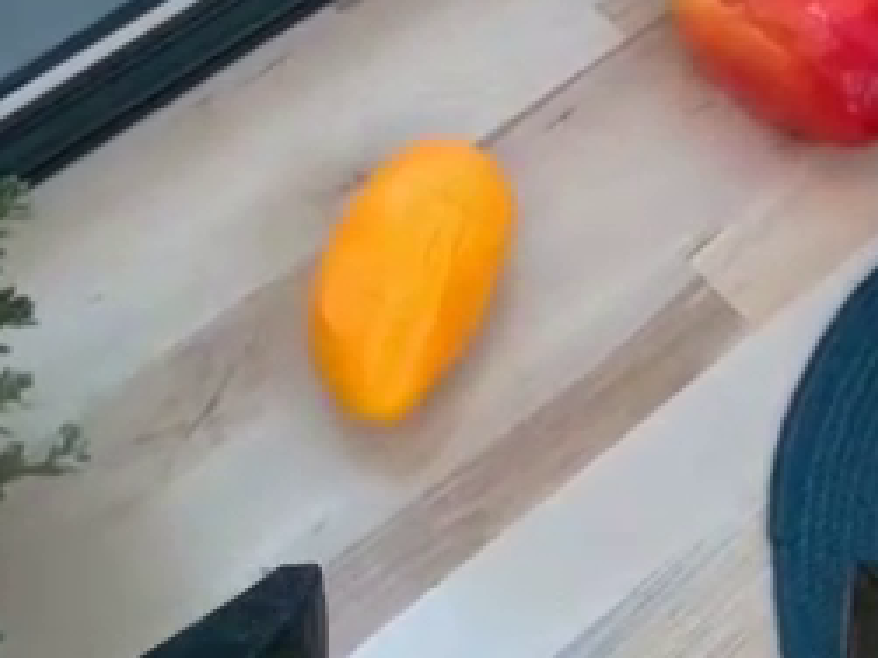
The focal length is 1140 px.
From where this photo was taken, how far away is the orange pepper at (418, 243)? 382 mm
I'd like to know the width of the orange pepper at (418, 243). 57 mm
